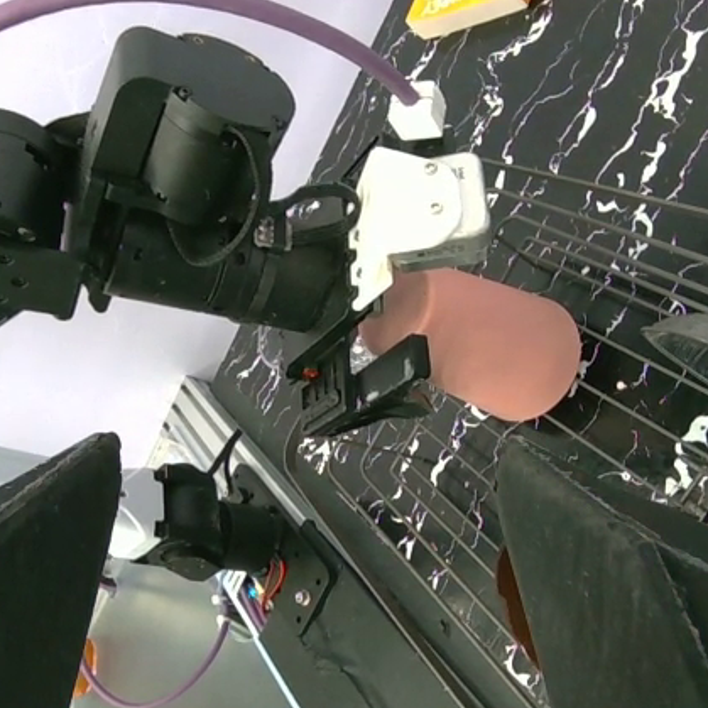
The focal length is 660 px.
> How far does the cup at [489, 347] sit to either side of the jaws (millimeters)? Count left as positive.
-106
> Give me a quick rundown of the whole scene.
A black robot arm with a white camera mount is reaching its gripper to a pinkish, rounded cup-like object over a wire rack. The rack sits on a black surface with white marble-style veins. Dark gripper fingers show at the bottom corners, and there's a metal rail with more robot hardware at lower left.
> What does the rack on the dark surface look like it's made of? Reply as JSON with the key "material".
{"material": "metal wire"}
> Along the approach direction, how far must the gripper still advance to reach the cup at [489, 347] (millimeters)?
170
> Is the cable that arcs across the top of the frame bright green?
No, that cable is purple.
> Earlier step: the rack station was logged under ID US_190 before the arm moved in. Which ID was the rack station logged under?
US_190
